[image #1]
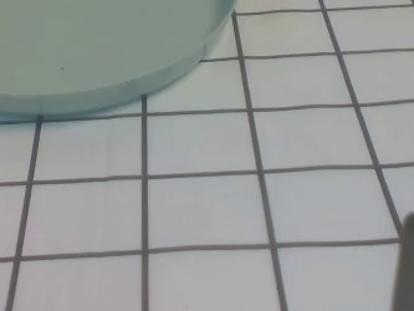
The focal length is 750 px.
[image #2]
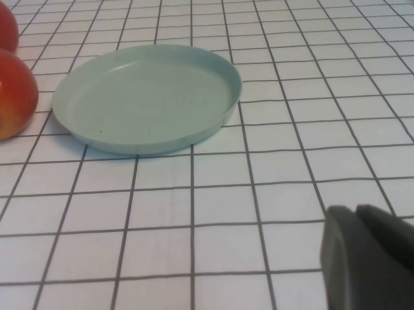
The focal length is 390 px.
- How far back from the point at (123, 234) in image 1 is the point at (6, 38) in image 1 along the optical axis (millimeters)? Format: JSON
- {"answer_mm": 93}
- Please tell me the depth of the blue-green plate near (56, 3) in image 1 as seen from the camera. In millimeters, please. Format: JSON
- {"answer_mm": 424}
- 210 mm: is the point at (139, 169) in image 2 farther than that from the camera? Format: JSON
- {"answer": true}
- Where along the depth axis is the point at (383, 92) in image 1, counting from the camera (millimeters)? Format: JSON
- {"answer_mm": 373}
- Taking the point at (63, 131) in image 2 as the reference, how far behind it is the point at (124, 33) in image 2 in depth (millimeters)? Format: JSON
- {"answer_mm": 163}
